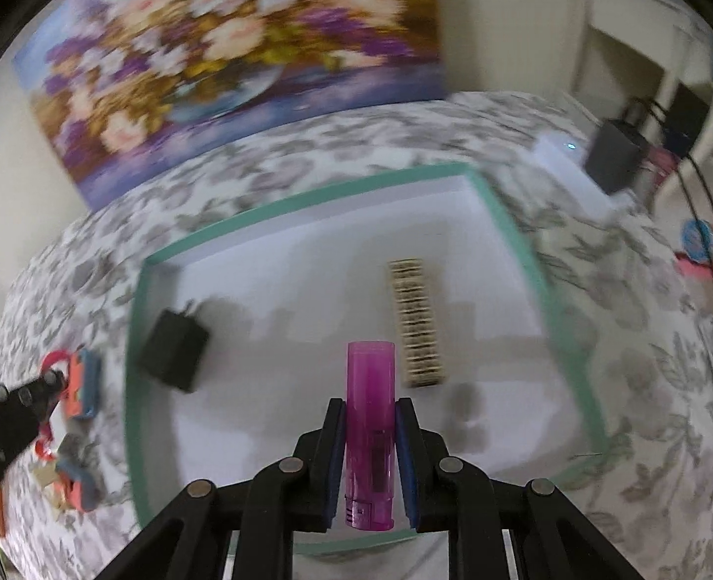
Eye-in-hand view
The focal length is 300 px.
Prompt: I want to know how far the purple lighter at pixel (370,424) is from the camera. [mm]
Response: Approx. 107 mm

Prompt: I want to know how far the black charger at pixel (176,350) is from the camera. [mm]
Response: Approx. 174 mm

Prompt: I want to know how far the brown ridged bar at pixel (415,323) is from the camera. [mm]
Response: Approx. 174 mm

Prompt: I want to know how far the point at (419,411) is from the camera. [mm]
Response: Approx. 162 mm

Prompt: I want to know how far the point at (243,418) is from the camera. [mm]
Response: Approx. 174 mm

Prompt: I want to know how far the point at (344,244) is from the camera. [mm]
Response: Approx. 228 mm

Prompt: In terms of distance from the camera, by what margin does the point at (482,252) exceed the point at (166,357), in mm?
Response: Approx. 38 mm

